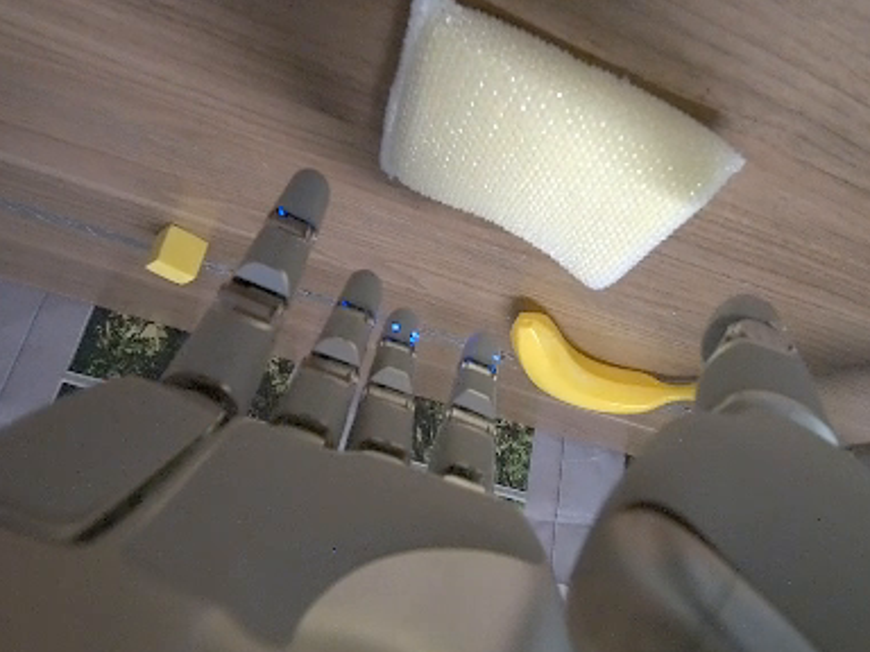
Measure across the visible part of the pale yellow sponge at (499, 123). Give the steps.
Real size: about 10.2 cm
Edges: (399, 66), (678, 227)
Size in pixels = sqrt((678 - 399)^2 + (227 - 66)^2) = 322 px
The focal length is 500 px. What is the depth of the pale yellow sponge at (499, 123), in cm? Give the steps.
Depth = focal length * real size / size in pixels = 500 * 10.2 / 322 = 15.8 cm
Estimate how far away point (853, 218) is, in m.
0.186
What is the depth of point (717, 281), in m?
0.245
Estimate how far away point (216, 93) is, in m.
0.197
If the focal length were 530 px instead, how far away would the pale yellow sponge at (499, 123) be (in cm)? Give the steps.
Depth = focal length * real size / size in pixels = 530 * 10.2 / 322 = 16.8 cm
